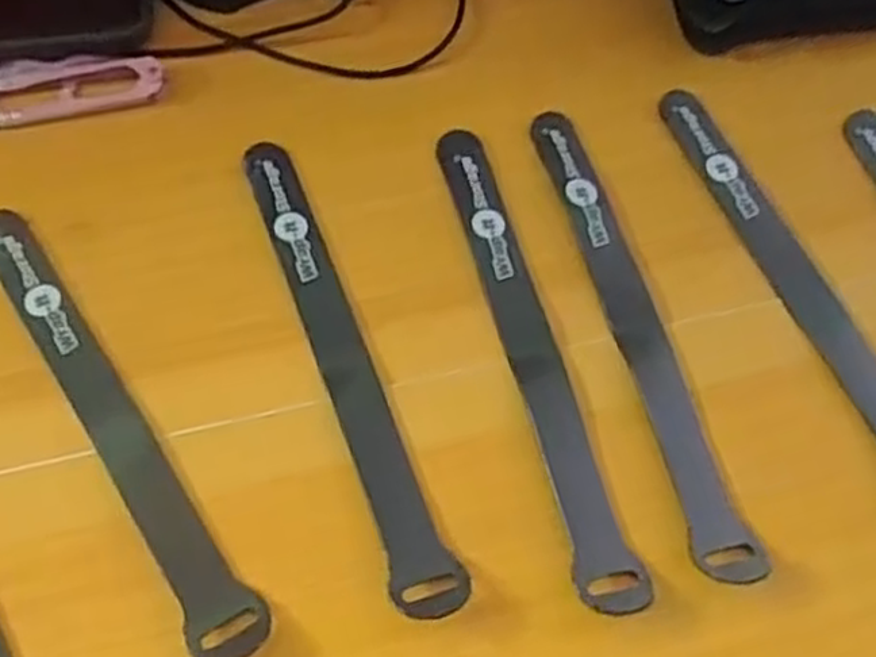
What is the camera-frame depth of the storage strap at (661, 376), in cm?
34.2
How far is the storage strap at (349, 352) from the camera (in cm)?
33.6
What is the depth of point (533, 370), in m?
0.330
